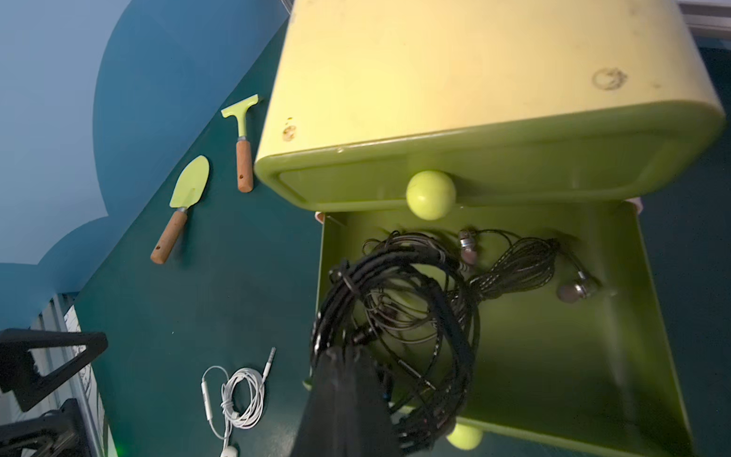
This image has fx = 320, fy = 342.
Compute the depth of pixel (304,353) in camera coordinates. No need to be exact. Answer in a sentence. It's 363 millimetres away.
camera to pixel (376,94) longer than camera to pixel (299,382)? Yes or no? no
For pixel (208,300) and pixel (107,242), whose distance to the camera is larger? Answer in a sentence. Pixel (107,242) is farther.
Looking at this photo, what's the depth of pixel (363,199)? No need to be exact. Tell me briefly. Looks like 192 millimetres.
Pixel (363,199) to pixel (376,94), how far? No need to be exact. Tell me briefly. roughly 60 millimetres
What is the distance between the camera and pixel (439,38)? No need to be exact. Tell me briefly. 152 millimetres or so.
